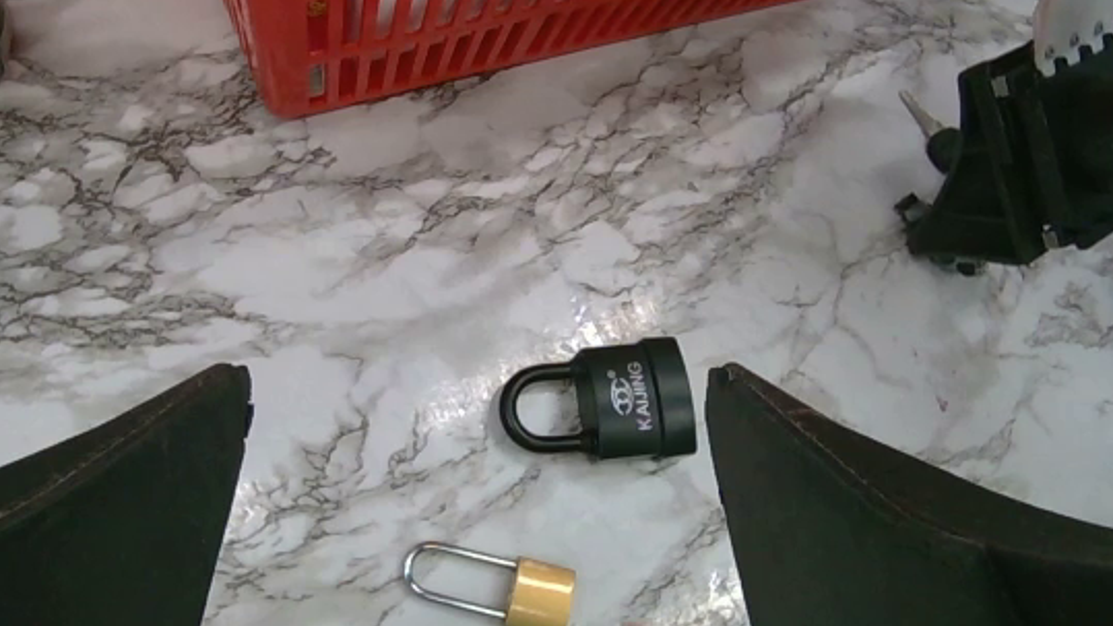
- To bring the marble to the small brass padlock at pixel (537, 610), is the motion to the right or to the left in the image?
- right
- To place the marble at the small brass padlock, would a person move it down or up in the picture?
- down
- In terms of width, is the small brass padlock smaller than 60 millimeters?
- yes
